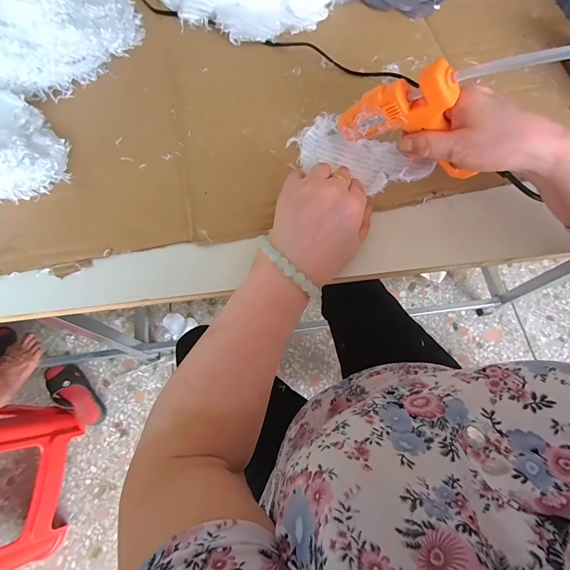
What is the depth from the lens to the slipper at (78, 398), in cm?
99.9
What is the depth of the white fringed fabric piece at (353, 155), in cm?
35.8
